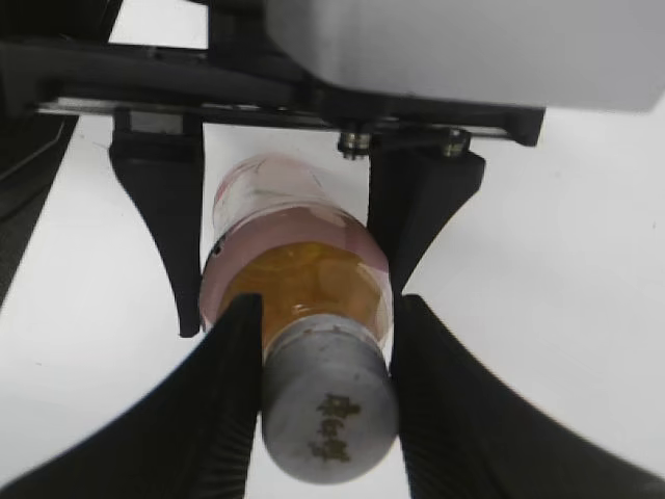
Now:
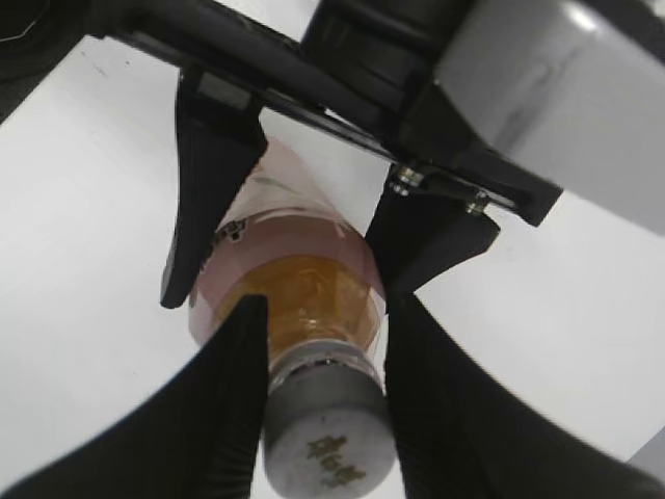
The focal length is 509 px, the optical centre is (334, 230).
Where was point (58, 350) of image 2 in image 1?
hidden
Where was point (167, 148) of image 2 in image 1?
hidden
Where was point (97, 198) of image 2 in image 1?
[139, 264]
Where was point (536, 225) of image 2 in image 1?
[533, 145]
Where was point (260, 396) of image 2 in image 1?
on the gripper
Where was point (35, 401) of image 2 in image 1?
hidden
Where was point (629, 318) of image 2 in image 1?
out of view
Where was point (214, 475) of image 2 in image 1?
on the gripper
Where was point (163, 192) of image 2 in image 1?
hidden
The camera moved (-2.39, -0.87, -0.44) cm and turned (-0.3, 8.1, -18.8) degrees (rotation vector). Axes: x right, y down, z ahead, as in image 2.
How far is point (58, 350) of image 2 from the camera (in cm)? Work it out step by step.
In image 1: hidden, so can't triangulate
Estimated depth ~ 31.8 cm
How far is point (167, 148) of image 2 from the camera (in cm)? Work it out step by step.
In image 1: hidden, so can't triangulate
Estimated depth ~ 29.4 cm
